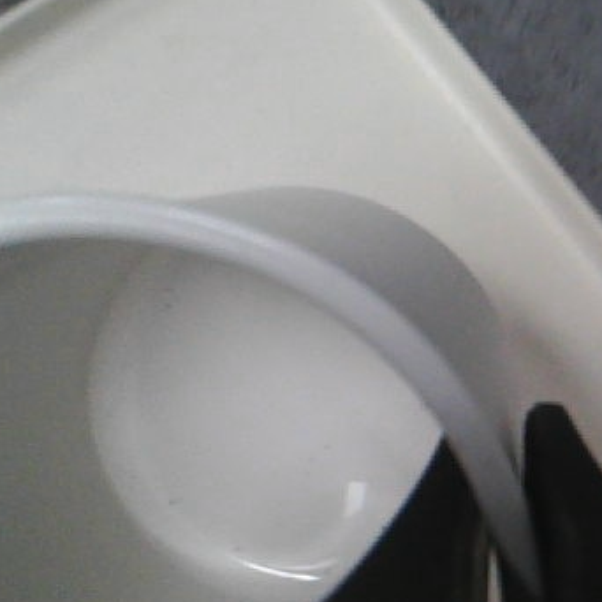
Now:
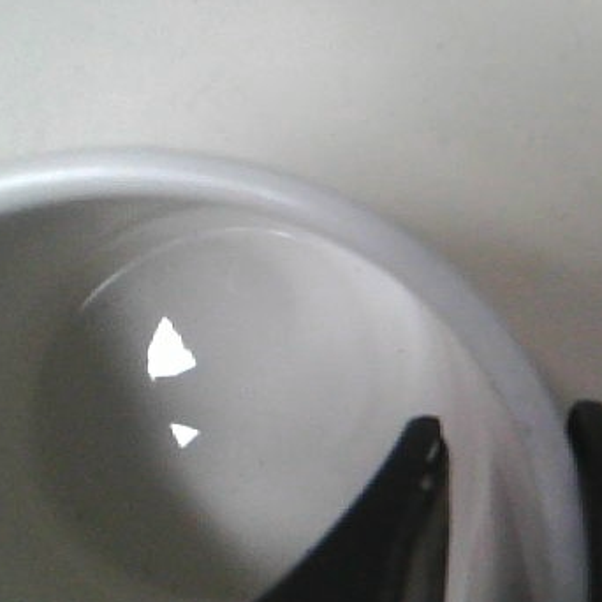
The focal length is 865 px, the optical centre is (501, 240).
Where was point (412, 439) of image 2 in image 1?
on the gripper
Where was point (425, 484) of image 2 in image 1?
on the gripper
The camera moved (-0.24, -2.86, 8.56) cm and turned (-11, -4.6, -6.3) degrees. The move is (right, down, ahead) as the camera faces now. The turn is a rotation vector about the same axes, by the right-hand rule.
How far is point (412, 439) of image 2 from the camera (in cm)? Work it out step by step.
Same point in image 1: it moves with the camera, so can't triangulate
Depth: about 10.5 cm
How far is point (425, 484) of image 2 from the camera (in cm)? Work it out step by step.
Same point in image 1: it moves with the camera, so can't triangulate
Depth: about 9.4 cm
